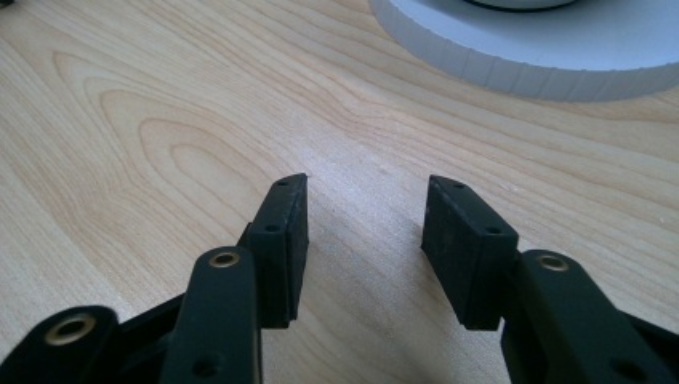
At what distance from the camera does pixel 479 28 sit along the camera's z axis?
0.466 feet

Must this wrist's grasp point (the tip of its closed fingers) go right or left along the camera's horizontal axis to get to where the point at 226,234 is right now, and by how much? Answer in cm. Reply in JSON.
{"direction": "left", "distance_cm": 4.6}

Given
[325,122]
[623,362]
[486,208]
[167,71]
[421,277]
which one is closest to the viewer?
[623,362]

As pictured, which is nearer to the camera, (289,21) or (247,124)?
(247,124)

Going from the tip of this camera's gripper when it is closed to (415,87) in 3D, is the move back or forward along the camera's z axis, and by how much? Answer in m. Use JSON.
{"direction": "forward", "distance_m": 0.032}

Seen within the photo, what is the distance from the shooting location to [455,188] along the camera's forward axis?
0.09 meters

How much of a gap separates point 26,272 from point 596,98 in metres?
0.21

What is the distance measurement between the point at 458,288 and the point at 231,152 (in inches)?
3.71

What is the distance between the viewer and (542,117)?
0.436ft

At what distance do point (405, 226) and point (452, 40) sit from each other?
79 mm

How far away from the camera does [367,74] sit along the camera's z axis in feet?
0.49

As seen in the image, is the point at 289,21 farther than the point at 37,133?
Yes

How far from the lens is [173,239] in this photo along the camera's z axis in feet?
0.38

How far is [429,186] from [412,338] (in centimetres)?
4.2

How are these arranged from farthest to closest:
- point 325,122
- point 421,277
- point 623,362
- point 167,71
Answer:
1. point 167,71
2. point 325,122
3. point 421,277
4. point 623,362

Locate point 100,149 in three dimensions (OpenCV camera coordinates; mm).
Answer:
(-94, -17, 136)

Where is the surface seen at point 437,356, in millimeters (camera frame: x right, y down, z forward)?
(27, 44, 93)

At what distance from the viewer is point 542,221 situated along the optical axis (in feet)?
0.36

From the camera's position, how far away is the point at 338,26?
0.552 ft

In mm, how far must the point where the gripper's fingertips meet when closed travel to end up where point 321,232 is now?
16

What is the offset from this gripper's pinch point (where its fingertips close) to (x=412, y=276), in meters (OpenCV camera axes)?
(0.013, 0.019, -0.008)

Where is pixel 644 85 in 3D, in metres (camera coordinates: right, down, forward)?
(0.116, -0.040, 0.131)

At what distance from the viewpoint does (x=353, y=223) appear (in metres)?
0.11

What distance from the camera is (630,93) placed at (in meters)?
0.13

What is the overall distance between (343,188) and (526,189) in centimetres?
6.2

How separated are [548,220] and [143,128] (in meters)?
0.15

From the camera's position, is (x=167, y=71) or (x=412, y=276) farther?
(x=167, y=71)
